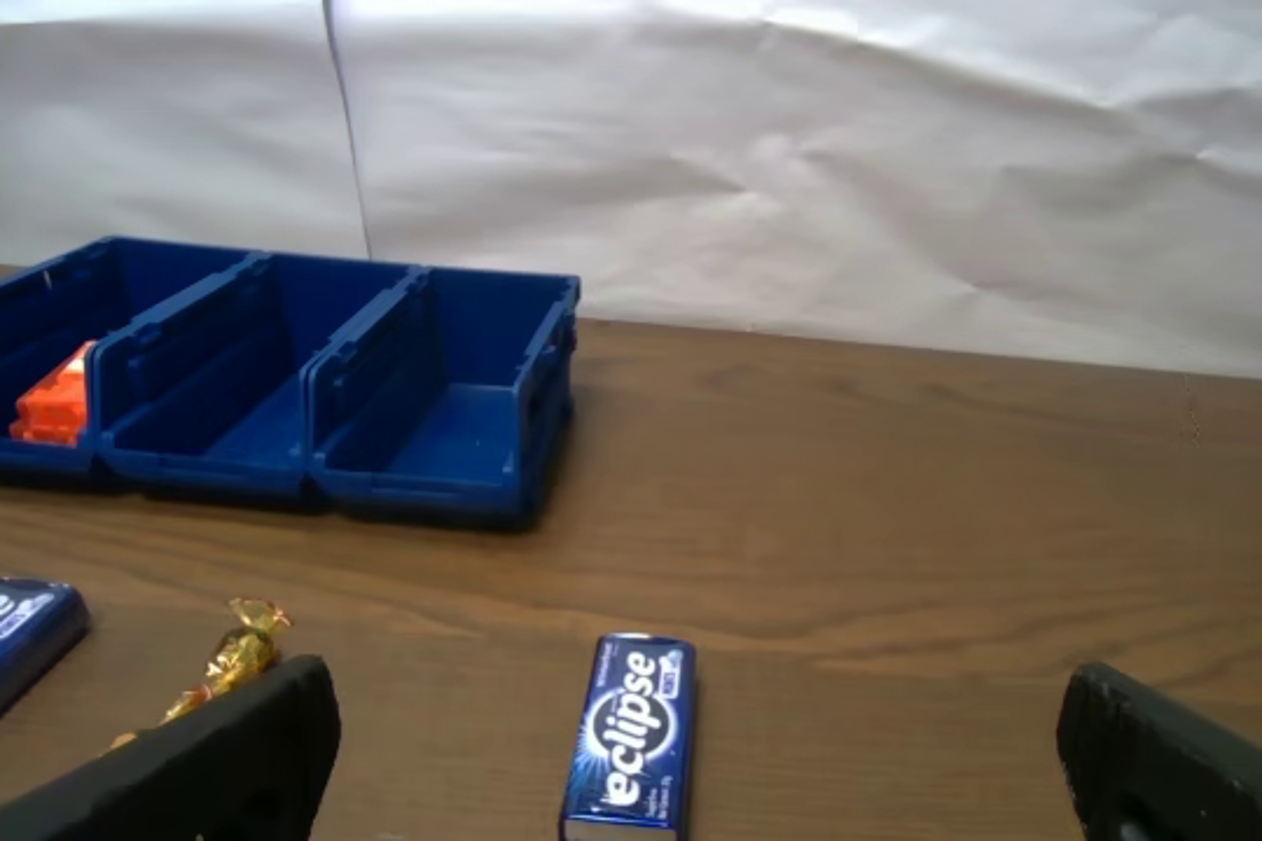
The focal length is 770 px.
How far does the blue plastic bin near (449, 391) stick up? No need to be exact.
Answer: ~0.09 m
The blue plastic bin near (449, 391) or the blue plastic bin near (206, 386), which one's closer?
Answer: the blue plastic bin near (206, 386)
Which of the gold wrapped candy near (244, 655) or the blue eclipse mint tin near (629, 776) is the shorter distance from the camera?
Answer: the blue eclipse mint tin
